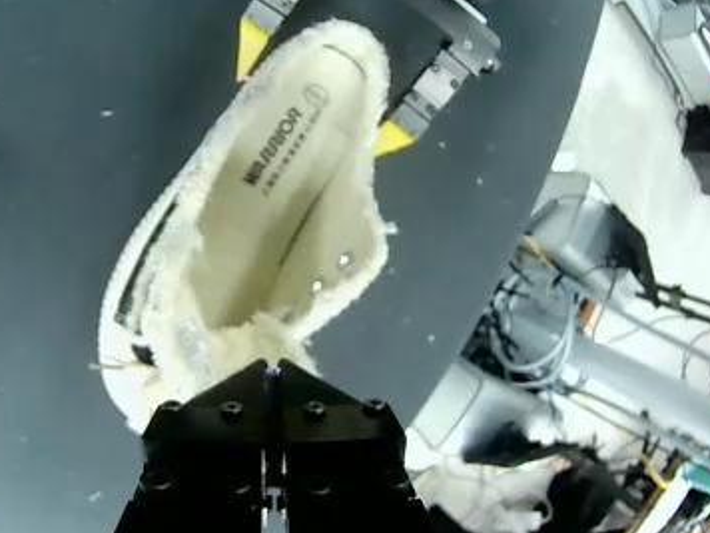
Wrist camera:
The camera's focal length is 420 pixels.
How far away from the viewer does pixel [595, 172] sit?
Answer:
1407 mm or so.
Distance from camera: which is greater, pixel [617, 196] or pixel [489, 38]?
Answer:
Pixel [617, 196] sits farther back.
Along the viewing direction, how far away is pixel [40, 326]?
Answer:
I'd say 219 mm.
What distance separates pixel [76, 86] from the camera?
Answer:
That's 198 mm.
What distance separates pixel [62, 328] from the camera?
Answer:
I'd say 225 mm.
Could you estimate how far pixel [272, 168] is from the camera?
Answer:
Looks like 232 mm.
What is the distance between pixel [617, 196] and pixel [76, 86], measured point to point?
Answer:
Best guess: 1832 mm.
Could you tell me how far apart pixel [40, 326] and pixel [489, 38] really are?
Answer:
About 328 mm apart.
